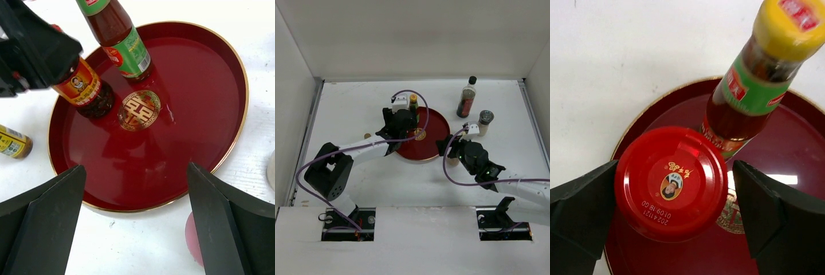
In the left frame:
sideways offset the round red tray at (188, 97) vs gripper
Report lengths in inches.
2.7 inches right.
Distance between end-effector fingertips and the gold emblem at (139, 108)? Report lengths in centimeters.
20.0 centimeters.
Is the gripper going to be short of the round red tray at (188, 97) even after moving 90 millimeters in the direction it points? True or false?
True.
